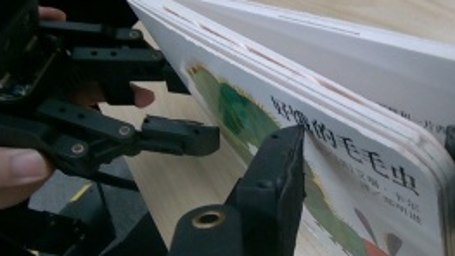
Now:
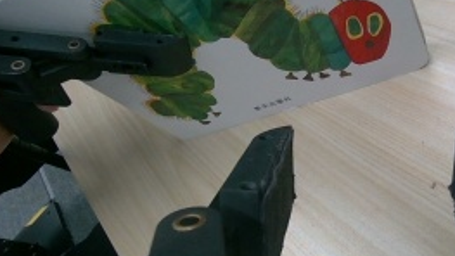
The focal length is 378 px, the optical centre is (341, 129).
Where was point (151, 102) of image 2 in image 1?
moved
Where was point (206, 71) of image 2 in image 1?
moved
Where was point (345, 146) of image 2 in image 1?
hidden
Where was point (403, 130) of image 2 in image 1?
out of view
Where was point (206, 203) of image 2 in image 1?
hidden
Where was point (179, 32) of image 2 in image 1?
moved
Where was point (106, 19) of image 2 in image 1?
moved
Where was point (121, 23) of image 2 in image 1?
moved
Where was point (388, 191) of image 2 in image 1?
out of view
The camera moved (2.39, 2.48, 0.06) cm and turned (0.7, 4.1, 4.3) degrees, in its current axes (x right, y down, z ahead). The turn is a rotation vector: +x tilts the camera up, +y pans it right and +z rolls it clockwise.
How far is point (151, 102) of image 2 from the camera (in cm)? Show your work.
In image 1: it moved, so can't triangulate
Depth ~ 22.7 cm
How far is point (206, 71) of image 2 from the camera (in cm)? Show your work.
In image 1: it moved, so can't triangulate
Depth ~ 21.0 cm
